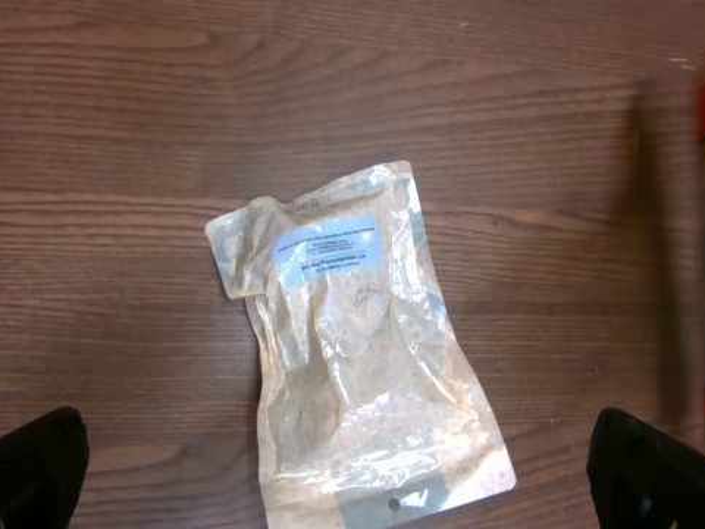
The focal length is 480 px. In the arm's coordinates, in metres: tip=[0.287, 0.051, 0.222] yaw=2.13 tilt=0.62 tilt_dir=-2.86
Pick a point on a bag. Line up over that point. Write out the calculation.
Bag: at (384, 453)
Going straight down, the gripper lands at: (261, 364)
Error right in the image ≈ 0.076 m
Error up in the image ≈ -0.055 m
Image right, in the arm's axes = (cos(yaw), sin(yaw)) = (cos(2.13), sin(2.13)) = (-0.531, 0.848)
Image up, in the arm's axes = (-sin(yaw), cos(yaw)) = (-0.848, -0.531)
Move = error right × image right + error up × image up = 0.076 × (-0.531, 0.848) + (-0.055) × (-0.848, -0.531) = (0.006, 0.094) m
New position = tip + move = (0.287, 0.051) + (0.006, 0.094) = (0.293, 0.145) m
Distance to move = √(0.006² + 0.094²) = 0.094 m
Lined up before the move (within 0.02 m)? 0.094 ≥ 0.02, so no
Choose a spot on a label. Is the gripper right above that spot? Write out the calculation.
Label: at (332, 247)
Going straight down, the gripper lands at: (261, 364)
Error right in the image ≈ 0.043 m
Error up in the image ≈ 0.074 m
Image right, in the arm's axes = (cos(yaw), sin(yaw)) = (cos(2.13), sin(2.13)) = (-0.531, 0.848)
Image up, in the arm's axes = (-sin(yaw), cos(yaw)) = (-0.848, -0.531)
Move = error right × image right + error up × image up = 0.043 × (-0.531, 0.848) + 0.074 × (-0.848, -0.531) = (-0.086, -0.003) m
New position = tip + move = (0.287, 0.051) + (-0.086, -0.003) = (0.201, 0.048) m
Distance to move = √((-0.086)² + (-0.003)²) = 0.086 m
Lined up (within 0.02 m)? 0.086 ≥ 0.02, so no
